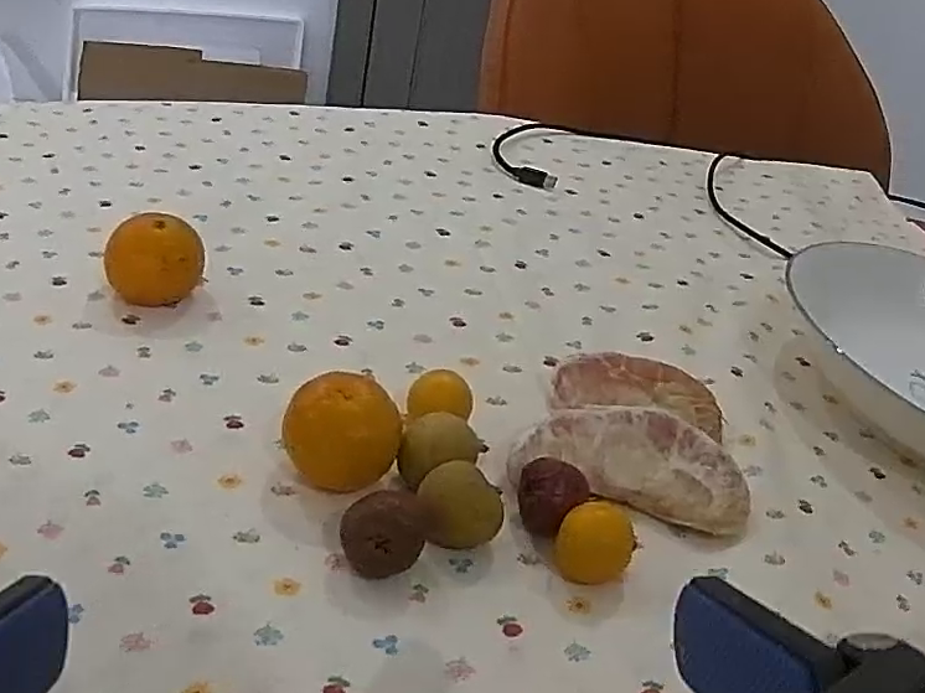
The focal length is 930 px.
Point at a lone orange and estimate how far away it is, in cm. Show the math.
Location: (154, 258)
Edges: (102, 260), (205, 260)
Size in the image = 205 − 102 = 103 px
Real size ≈ 4.3 cm
Depth = focal length × real size / size in the image = 930 × 4.3 / 103 = 38.8 cm
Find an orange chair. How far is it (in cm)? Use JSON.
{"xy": [685, 35], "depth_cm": 80.7}
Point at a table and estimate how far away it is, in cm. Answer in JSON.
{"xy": [139, 481], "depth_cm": 29.2}
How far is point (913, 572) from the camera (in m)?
0.300
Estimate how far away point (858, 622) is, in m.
0.274
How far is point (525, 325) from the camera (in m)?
0.414
